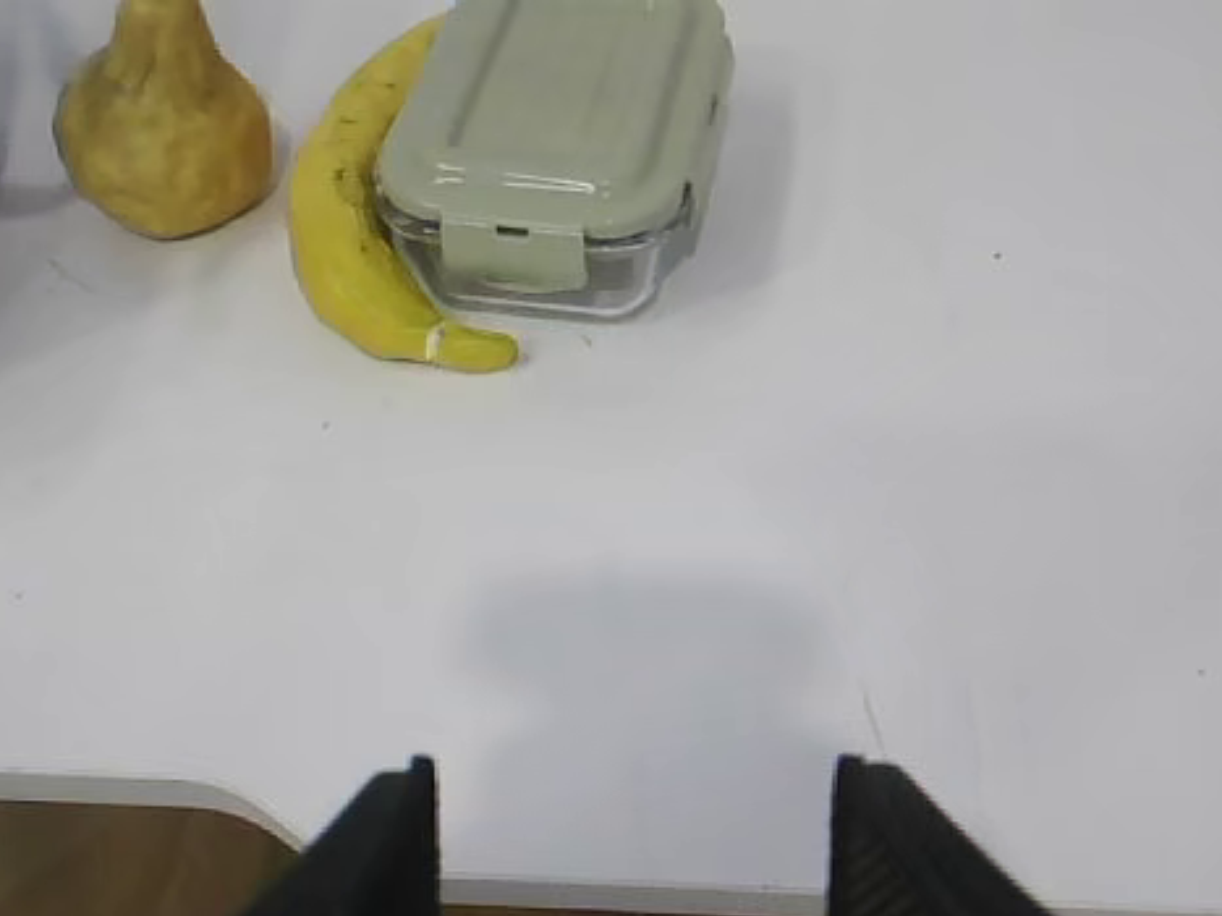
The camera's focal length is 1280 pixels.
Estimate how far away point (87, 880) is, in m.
1.250
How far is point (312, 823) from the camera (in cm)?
34.4
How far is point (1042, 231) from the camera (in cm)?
47.5
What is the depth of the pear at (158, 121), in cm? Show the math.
True span: about 6.9 cm
Edge pixels: (70, 178), (238, 71)
Span in the image = sqrt((238 - 70)^2 + (178 - 71)^2) = 199 px
Distance from the camera = focal length * true span / span in the image = 1280 * 6.9 / 199 = 44.4 cm
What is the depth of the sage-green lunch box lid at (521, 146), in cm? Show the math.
True span: about 10.8 cm
Edge pixels: (383, 146), (713, 146)
Span in the image = 713 - 383 = 330 px
Distance from the camera = focal length * true span / span in the image = 1280 * 10.8 / 330 = 41.9 cm
